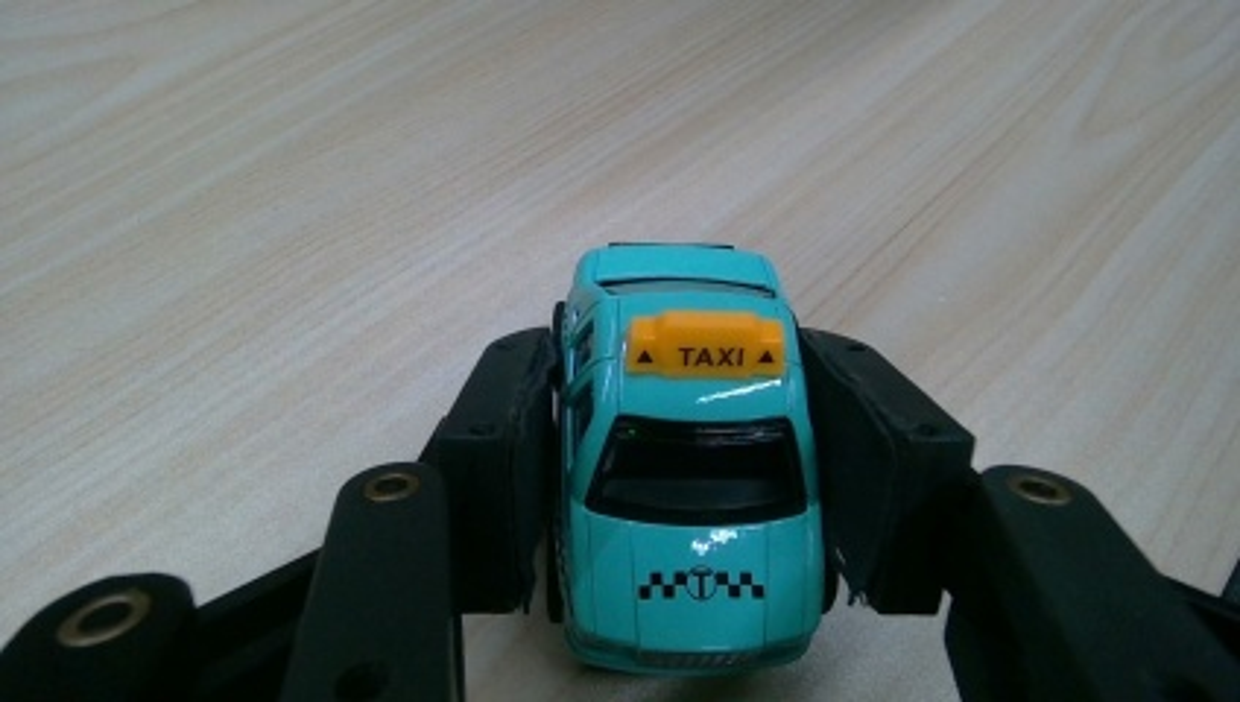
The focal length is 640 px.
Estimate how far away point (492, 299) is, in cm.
12.6
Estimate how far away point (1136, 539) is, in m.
0.108
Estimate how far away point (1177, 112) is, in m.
0.163
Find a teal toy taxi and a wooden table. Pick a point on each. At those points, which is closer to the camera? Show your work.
Teal toy taxi: at (688, 484), depth ≈ 8.0 cm
Wooden table: at (296, 191), depth ≈ 13.9 cm
Depths: 8.0 < 13.9
Closer to the camera: teal toy taxi
